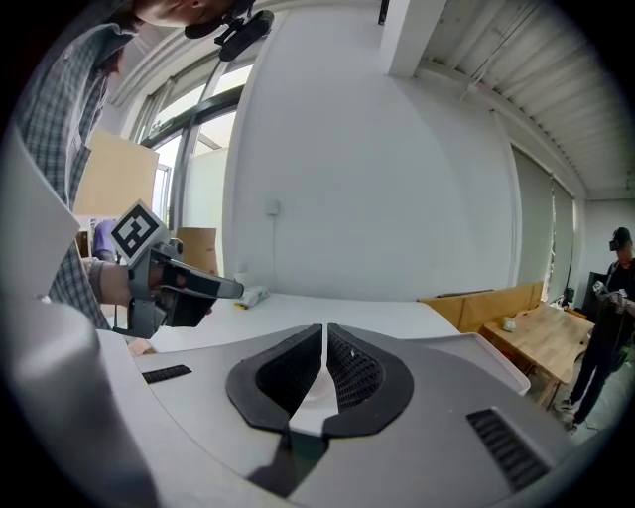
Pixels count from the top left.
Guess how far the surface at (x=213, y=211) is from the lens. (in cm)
118.4 centimetres
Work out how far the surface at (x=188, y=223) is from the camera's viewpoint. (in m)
1.255 metres
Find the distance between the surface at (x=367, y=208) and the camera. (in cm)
81.4 centimetres
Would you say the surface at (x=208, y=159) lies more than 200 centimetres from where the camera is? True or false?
false
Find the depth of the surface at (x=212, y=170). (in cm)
114.9 centimetres
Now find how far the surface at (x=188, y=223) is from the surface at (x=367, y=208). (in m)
1.736 metres
